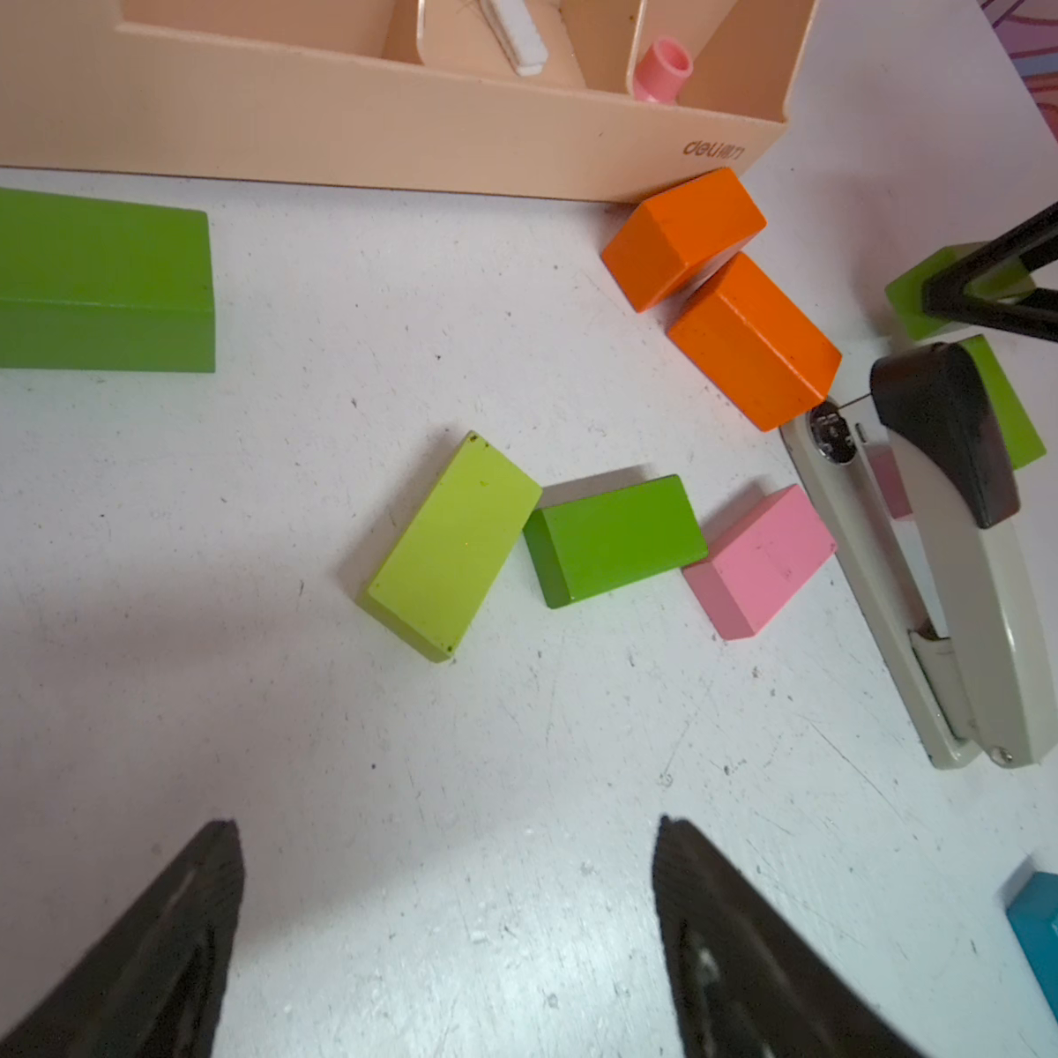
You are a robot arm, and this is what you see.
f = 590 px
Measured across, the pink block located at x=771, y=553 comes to 3.1 centimeters.
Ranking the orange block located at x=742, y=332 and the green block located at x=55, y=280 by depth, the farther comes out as the orange block.
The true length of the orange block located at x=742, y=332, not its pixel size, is 6.2 centimeters.
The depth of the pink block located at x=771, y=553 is 21.3 centimeters.
